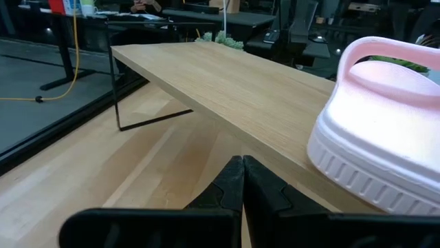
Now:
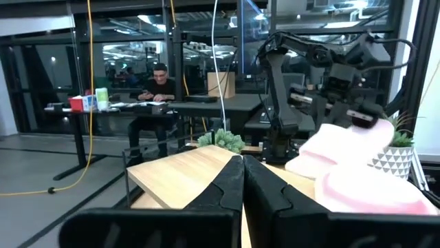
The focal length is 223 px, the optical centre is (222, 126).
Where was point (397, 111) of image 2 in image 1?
[422, 35]
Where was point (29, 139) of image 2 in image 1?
[9, 45]
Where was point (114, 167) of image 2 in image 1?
[104, 84]
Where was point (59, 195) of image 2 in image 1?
[47, 105]
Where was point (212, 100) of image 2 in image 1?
[212, 11]
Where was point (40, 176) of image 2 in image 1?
[26, 84]
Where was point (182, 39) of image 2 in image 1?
out of view
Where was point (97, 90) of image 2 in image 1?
out of view
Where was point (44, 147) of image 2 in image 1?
[26, 55]
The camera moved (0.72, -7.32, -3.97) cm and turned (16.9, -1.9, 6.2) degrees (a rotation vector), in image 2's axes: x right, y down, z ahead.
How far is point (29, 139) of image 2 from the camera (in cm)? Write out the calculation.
Match in image 1: (9, 45)
Lens distortion: small
Corrected for the turn = (9, 45) rotated by (-16.9, 1.9, -6.2) degrees = (28, 136)
Disparity in y = 136 - 139 = -3 px, too small to triangulate
Estimated depth ≈ 416.8 cm
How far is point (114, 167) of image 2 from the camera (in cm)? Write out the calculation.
Match in image 1: (104, 84)
Lens distortion: small
Corrected for the turn = (104, 84) rotated by (-16.9, 1.9, -6.2) degrees = (113, 163)
Disparity in y = 163 - 167 = -4 px, too small to triangulate
Estimated depth ≈ 294.8 cm
